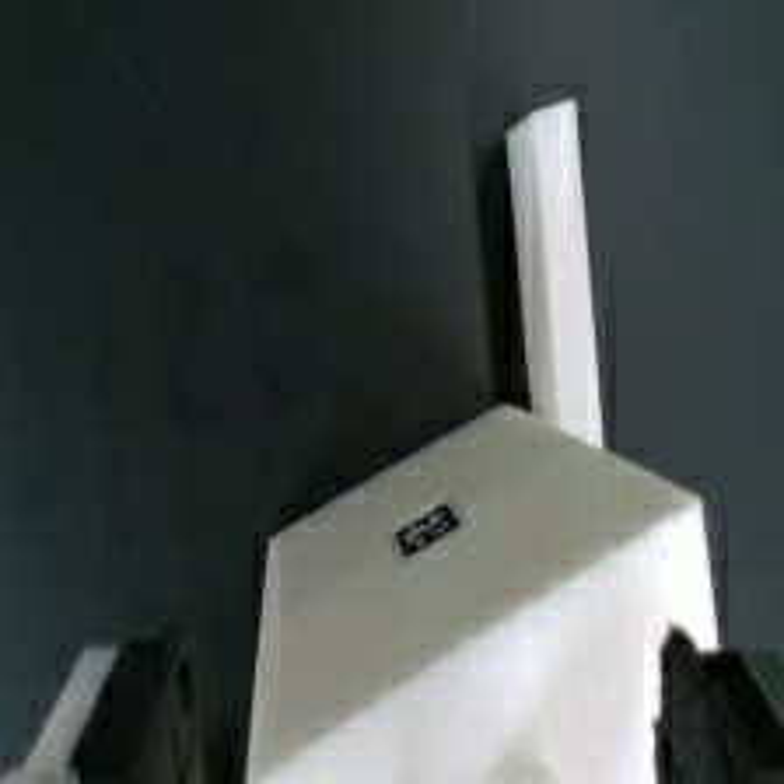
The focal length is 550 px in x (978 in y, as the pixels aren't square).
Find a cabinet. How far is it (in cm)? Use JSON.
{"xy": [491, 579], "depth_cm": 15.0}
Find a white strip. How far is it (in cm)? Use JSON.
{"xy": [547, 264], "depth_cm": 24.4}
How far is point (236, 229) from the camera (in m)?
0.248
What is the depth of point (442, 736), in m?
0.131
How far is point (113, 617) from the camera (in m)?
0.246
